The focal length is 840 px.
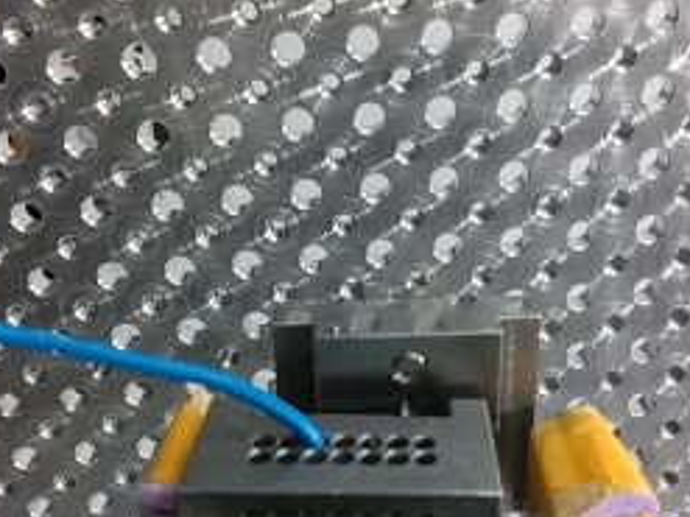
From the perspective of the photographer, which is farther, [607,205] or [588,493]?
[607,205]

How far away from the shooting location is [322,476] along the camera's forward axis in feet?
0.341

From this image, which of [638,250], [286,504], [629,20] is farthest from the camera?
[638,250]

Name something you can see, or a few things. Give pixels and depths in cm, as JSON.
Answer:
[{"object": "metal holder", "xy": [409, 353], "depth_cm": 11.9}, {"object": "grey connector", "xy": [345, 440], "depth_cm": 11.2}]

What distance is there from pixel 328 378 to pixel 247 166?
0.125 metres

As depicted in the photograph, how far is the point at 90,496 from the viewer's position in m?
0.274

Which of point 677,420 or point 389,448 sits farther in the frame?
point 677,420

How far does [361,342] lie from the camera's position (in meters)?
0.119

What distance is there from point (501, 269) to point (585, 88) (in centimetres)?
5.6

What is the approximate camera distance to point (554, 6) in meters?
0.221

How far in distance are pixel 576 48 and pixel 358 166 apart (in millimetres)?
66

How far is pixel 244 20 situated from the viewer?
22.3cm

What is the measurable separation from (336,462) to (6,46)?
0.550ft

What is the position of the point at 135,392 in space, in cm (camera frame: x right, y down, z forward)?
(-6.5, 4.2, 26.1)

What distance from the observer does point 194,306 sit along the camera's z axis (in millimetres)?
251

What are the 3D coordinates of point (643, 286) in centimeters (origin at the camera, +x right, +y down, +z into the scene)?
(8.9, 0.8, 24.8)

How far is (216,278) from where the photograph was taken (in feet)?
0.812

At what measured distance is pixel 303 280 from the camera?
0.248m
